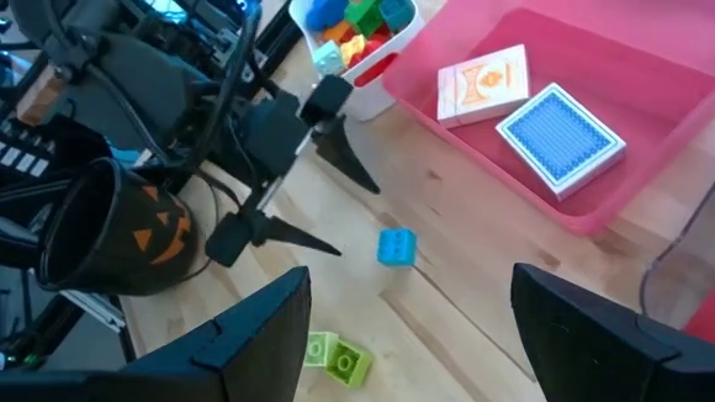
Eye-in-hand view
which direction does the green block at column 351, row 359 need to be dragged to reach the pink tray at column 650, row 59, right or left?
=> right
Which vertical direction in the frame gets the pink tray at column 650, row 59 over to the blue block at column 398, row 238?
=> down
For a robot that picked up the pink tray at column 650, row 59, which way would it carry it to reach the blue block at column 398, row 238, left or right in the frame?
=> left
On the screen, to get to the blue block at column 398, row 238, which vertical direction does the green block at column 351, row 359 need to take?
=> up
